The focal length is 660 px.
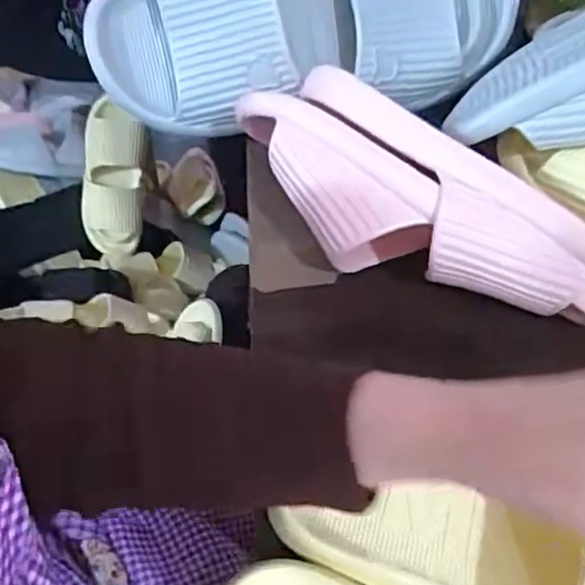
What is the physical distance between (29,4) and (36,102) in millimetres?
643

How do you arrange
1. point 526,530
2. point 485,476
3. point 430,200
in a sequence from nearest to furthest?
point 485,476 < point 526,530 < point 430,200

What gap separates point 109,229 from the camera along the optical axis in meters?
1.220

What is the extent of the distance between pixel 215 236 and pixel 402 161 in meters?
1.014

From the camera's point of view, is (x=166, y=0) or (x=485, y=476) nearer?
(x=485, y=476)

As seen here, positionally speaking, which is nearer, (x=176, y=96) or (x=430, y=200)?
(x=430, y=200)

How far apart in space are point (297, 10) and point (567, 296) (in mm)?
299

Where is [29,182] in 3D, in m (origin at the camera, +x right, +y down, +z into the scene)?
(-0.486, -0.200, 1.230)

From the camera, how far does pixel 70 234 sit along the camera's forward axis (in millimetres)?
1224

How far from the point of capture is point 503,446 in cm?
22.7

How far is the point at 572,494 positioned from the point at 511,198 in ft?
0.667

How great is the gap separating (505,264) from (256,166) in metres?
0.204

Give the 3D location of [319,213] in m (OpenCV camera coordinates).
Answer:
(0.017, -0.047, 0.409)

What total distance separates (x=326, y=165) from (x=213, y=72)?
0.136 m

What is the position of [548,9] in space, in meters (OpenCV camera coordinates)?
(0.209, -0.231, 0.558)

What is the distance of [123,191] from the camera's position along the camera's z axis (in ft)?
3.918

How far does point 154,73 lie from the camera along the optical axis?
483mm

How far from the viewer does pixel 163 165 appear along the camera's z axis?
1.539 m

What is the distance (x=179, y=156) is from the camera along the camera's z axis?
150.3 cm

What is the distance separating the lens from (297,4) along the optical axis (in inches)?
20.21

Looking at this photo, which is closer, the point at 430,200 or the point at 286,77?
the point at 430,200

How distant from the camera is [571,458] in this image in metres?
0.223

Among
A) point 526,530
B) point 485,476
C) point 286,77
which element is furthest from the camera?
point 286,77
